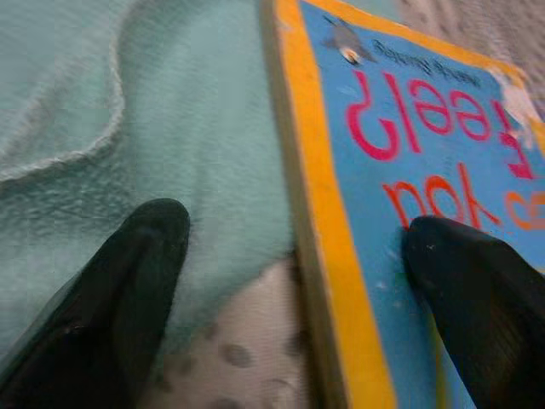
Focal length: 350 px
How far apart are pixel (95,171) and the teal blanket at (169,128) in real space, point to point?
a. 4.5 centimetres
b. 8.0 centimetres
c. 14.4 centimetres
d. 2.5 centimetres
d. 2.5 centimetres
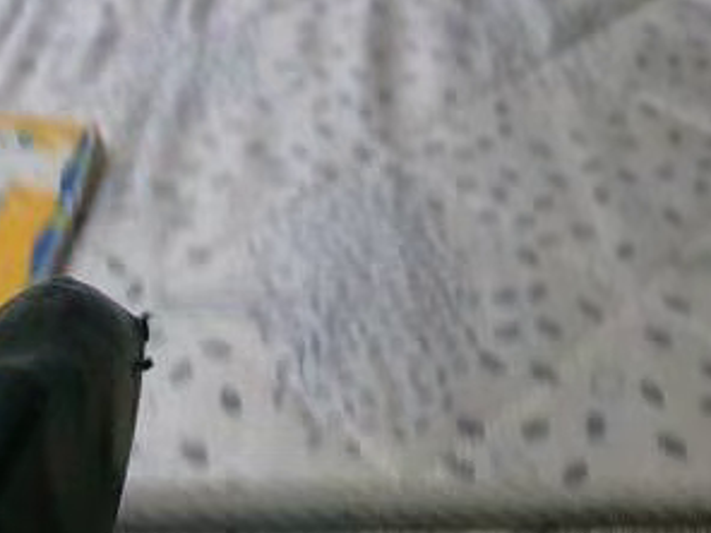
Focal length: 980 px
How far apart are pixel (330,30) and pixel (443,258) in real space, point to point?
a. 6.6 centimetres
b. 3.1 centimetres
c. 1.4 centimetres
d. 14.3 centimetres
d. 14.3 centimetres
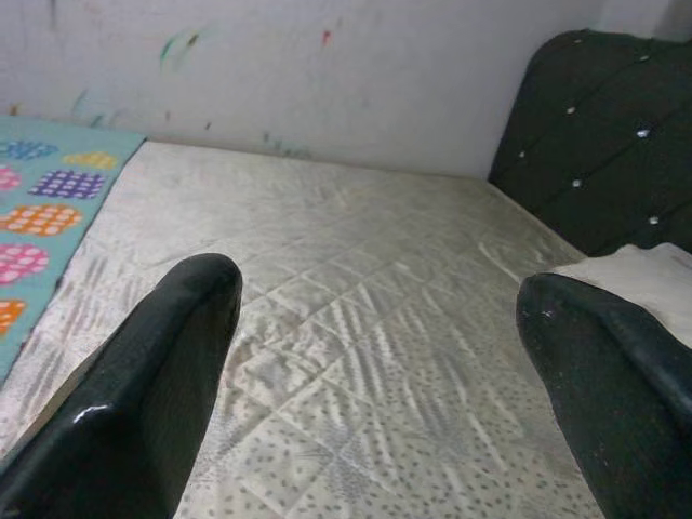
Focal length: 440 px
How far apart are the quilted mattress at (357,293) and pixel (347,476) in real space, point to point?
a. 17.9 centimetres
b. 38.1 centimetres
b. 38.1 centimetres
